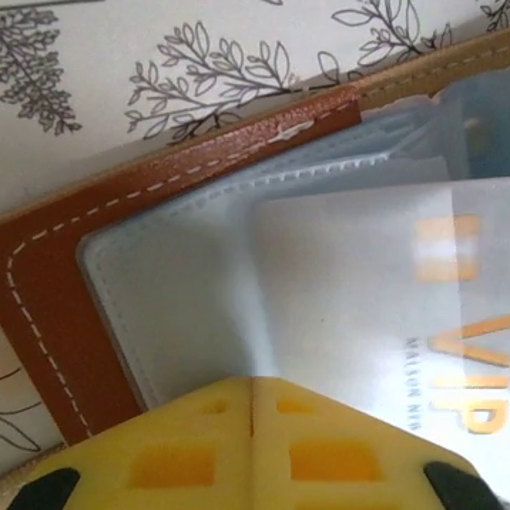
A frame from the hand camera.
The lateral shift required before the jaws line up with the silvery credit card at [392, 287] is 2 centimeters right.
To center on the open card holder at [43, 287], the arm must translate left.
